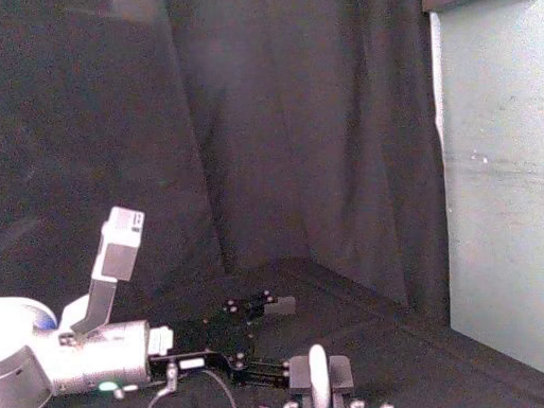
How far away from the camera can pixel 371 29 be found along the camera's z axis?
777 millimetres

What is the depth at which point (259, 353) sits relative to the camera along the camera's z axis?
58.4 centimetres

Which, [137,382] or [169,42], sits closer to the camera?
[137,382]

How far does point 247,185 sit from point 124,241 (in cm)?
51.6

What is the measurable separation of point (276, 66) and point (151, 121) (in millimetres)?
244

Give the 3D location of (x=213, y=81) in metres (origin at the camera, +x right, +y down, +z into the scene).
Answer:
(-0.101, -0.215, 0.738)

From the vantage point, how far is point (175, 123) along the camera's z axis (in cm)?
73.0

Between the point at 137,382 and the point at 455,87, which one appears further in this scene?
the point at 455,87

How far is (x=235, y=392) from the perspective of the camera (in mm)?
487

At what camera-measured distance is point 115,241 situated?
0.291m

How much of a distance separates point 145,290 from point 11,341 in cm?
44.3

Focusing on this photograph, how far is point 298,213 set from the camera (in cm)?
85.4

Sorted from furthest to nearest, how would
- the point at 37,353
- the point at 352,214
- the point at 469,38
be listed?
1. the point at 352,214
2. the point at 469,38
3. the point at 37,353

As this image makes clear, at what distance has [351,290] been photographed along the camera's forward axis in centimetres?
68.9

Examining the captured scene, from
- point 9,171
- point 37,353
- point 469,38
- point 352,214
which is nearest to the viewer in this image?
point 37,353

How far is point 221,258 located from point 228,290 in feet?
0.245

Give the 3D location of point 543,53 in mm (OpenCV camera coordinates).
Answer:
(425, -236, 634)

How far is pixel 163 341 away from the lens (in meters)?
0.380

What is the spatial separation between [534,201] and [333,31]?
47.3 cm

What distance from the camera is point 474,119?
30.38 inches

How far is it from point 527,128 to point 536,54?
0.119 metres

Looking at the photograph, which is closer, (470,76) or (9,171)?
(9,171)

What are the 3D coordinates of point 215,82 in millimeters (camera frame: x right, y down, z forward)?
(-98, -213, 740)
